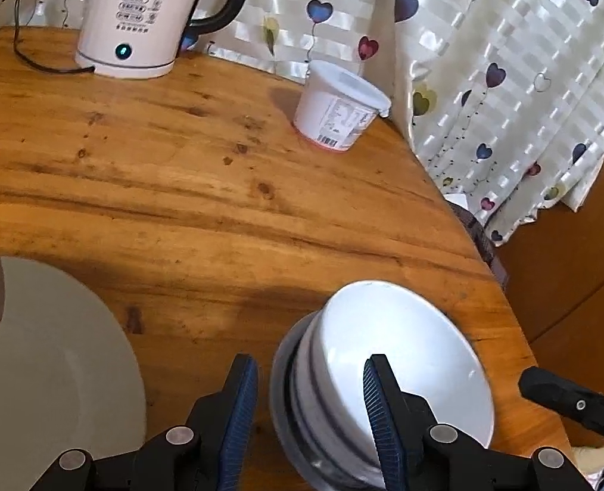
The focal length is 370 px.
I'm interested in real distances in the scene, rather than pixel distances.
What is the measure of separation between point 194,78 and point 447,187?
0.783m

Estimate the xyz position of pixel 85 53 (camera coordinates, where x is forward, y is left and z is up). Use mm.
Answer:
(353, 268, 244)

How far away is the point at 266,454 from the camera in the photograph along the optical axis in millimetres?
179

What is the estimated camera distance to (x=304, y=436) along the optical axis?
0.497 ft

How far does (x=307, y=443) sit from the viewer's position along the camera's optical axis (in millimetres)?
149

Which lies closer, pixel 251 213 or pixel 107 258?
pixel 107 258

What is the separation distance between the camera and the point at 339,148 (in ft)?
1.544

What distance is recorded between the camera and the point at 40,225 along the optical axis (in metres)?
0.206

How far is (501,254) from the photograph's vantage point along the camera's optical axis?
3.429 feet

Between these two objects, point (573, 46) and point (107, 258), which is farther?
point (573, 46)

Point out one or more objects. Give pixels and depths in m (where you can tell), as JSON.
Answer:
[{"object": "glossy white bowl", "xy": [404, 367]}, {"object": "cream plate", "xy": [11, 397], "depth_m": 0.118}, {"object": "round wooden tabletop", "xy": [130, 183], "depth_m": 0.272}, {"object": "steel bowl", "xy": [310, 462], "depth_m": 0.147}, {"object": "lidded plastic tub", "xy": [337, 108], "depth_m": 0.422}]

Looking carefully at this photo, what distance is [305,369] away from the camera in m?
0.156

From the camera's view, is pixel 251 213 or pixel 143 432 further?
pixel 251 213

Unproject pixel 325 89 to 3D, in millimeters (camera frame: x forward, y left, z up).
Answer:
(414, -28, 188)

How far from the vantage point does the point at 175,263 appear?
242 mm

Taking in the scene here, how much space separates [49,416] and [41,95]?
0.338 meters

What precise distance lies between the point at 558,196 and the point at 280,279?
3.115 feet

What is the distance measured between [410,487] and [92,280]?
21.0cm
